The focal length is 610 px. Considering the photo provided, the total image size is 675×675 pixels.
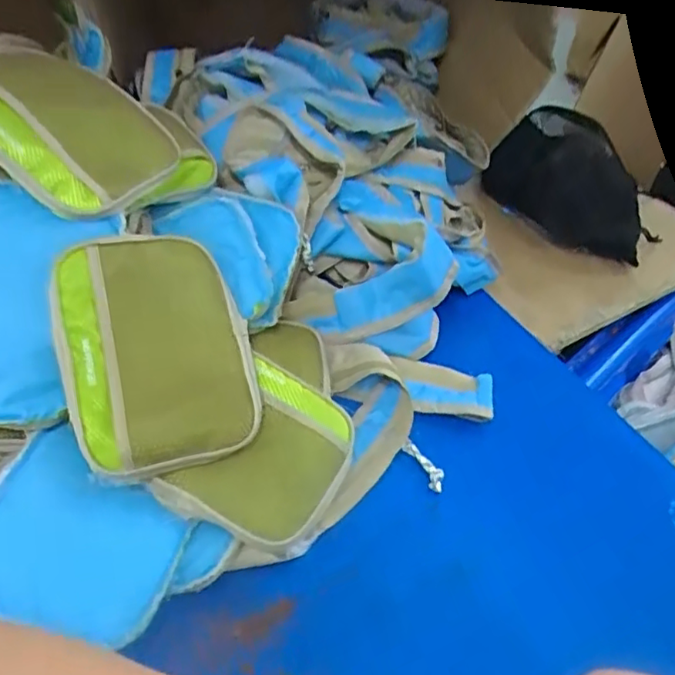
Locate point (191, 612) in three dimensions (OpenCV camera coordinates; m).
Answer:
(-0.106, 0.200, 0.448)

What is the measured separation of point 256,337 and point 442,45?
75.3cm

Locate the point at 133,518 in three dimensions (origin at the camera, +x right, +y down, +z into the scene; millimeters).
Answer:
(-147, 131, 443)

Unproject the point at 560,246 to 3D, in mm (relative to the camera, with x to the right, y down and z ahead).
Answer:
(303, -124, 834)

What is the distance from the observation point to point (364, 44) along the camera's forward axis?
93.3 centimetres

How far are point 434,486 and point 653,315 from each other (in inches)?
18.43

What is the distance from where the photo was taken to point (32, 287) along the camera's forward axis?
1.607 ft

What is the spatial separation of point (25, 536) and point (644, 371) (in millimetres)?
784

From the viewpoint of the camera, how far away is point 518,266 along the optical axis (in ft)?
2.779

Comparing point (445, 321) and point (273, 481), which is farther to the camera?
point (445, 321)

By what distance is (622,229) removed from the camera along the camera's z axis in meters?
0.795

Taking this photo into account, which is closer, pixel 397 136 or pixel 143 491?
pixel 143 491

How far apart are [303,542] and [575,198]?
61.0 centimetres

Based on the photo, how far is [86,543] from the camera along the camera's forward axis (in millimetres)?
432

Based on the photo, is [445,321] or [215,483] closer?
[215,483]

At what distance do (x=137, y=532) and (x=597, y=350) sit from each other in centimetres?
59.0

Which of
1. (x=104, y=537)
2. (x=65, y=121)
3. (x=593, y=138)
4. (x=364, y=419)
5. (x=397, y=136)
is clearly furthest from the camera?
(x=593, y=138)

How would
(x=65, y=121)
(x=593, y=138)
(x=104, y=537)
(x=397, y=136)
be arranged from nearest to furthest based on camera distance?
(x=104, y=537), (x=65, y=121), (x=397, y=136), (x=593, y=138)

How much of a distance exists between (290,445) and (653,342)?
57.2cm

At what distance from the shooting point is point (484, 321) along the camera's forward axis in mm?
680

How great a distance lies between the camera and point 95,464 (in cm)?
45.1

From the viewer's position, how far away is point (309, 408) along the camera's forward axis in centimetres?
51.4

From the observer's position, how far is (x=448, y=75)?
1.004m
